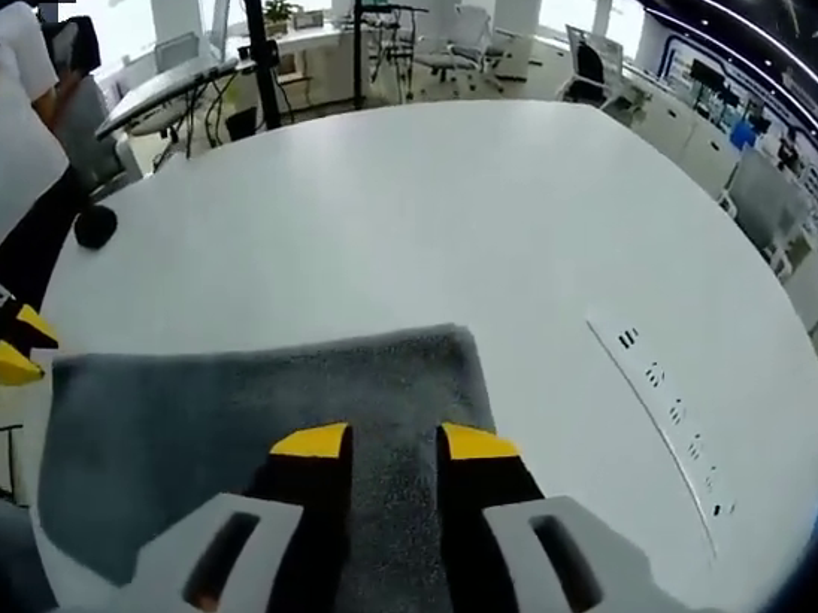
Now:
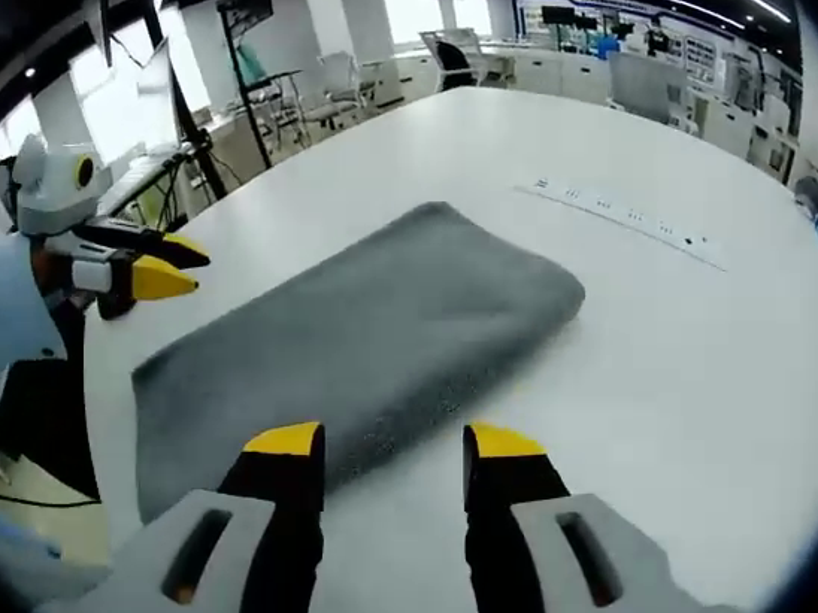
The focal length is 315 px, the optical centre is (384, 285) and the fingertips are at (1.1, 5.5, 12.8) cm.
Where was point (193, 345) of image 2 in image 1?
[108, 374]
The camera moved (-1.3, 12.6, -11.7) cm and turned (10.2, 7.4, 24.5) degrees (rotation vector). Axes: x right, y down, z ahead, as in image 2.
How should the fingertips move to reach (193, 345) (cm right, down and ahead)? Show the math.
Match in image 1: (108, 374)
Lens distortion: too large to triangulate
Depth by eye ≈ 23.5 cm
Right of the camera ≈ -16.8 cm
Down from the camera ≈ 5.2 cm
Offset = (right, down, depth) - fingertips = (-16.8, 5.2, 23.5) - (1.1, 5.5, 12.8) = (-17.9, -0.3, 10.7) cm
Between the fingers? no
